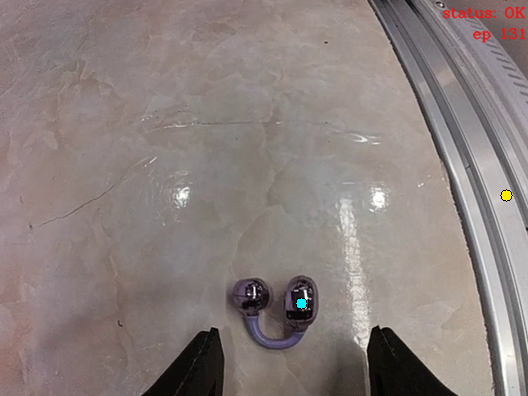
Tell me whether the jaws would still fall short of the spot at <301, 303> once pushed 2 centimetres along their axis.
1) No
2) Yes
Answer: 1
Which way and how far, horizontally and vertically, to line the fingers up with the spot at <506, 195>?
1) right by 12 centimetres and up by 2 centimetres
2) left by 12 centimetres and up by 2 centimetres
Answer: 1
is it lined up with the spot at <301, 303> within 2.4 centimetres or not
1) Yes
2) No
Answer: 1
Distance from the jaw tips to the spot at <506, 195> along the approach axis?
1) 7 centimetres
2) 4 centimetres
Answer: 1
